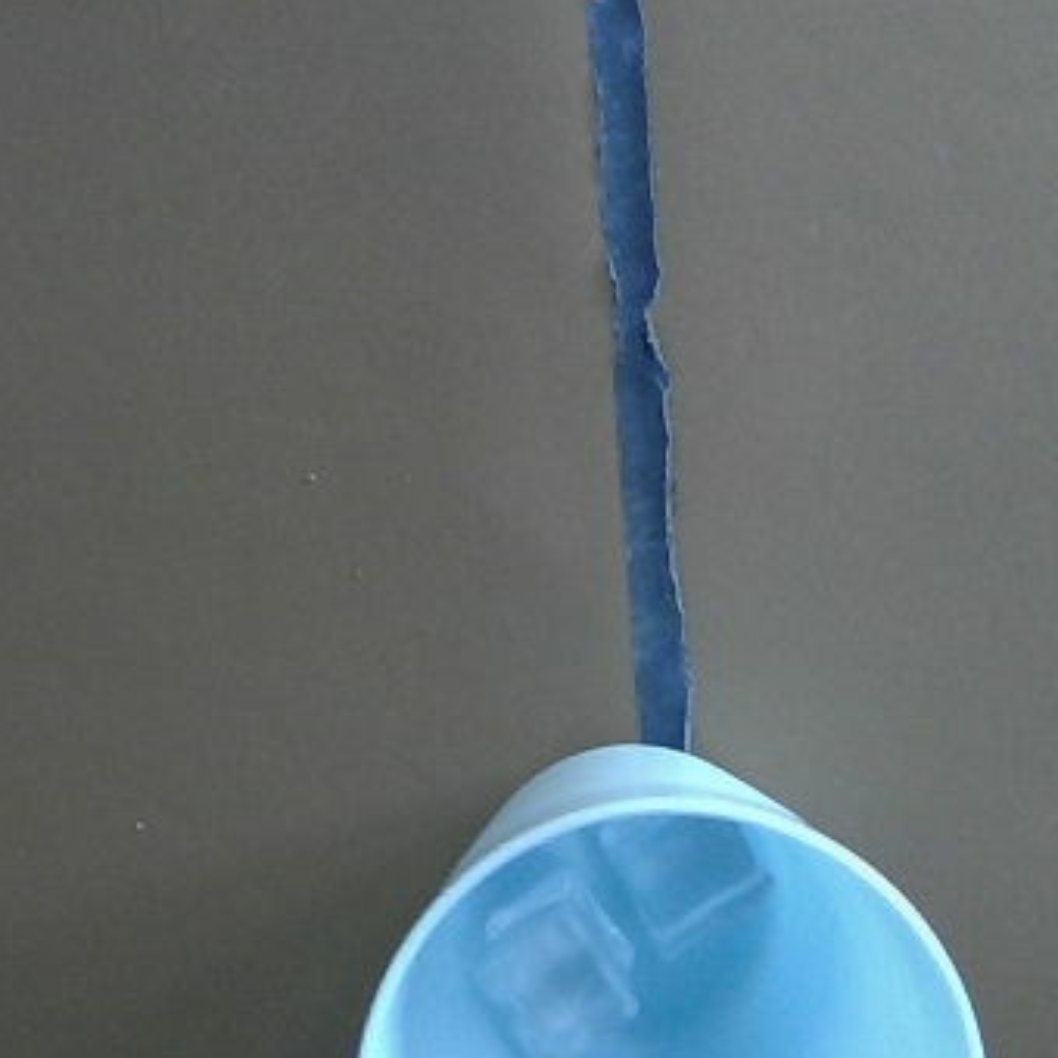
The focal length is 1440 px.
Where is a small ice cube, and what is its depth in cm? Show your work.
Location: (552, 972)
Endpoints: (511, 904), (602, 1038)
Size in the image = sqrt((602 - 511)**2 + (1038 - 904)**2) = 162 px
Actual size ~ 2.8 cm
Depth = focal length * actual size / size in the image = 1440 * 2.8 / 162 = 24.9 cm
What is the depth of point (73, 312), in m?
0.25
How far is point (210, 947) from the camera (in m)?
0.26
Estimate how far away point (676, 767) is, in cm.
23.5
